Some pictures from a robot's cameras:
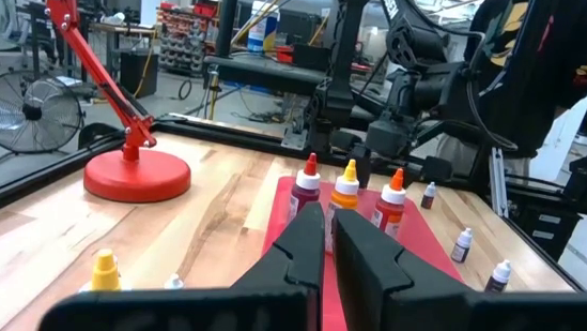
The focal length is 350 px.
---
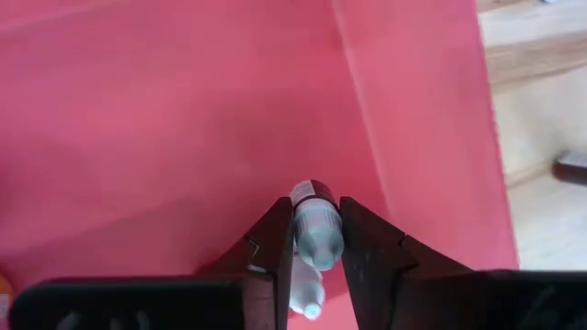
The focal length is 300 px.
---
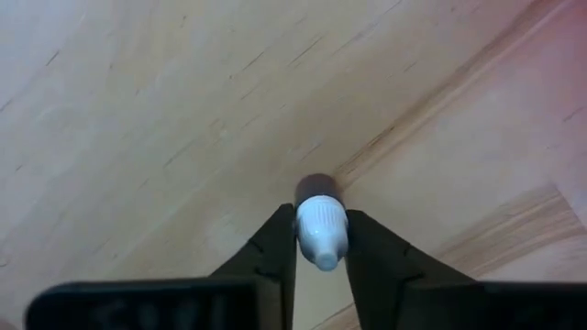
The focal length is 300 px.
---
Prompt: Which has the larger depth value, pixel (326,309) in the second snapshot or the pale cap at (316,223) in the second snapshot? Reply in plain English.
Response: Pixel (326,309) in the second snapshot is further.

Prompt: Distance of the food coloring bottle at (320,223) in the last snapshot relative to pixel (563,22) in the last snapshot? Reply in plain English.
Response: It comes to 10.5 centimeters.

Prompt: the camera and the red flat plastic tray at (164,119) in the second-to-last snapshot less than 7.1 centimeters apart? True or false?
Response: false

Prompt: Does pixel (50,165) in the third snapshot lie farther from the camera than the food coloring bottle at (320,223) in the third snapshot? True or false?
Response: true

